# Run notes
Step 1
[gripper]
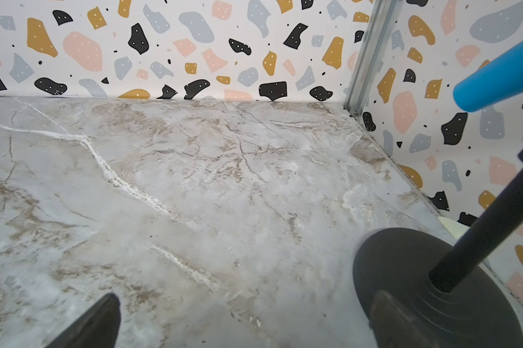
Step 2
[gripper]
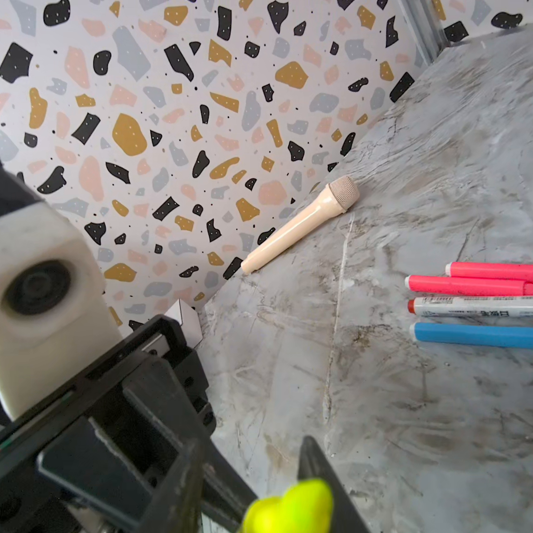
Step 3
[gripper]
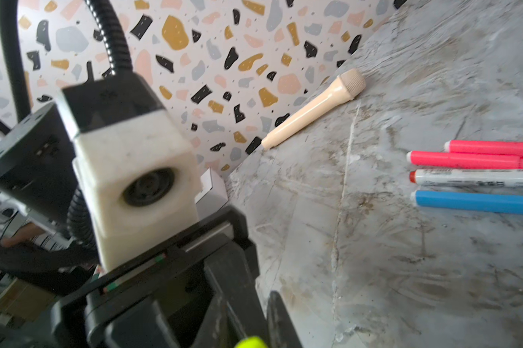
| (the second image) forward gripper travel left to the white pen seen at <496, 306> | 15 cm. |
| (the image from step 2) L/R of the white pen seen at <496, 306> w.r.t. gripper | Right. |
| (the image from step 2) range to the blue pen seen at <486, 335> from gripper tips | 24 cm. |
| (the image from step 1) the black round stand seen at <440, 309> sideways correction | 14 cm to the right. |
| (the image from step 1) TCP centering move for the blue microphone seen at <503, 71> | 14 cm to the right / 7 cm up. |
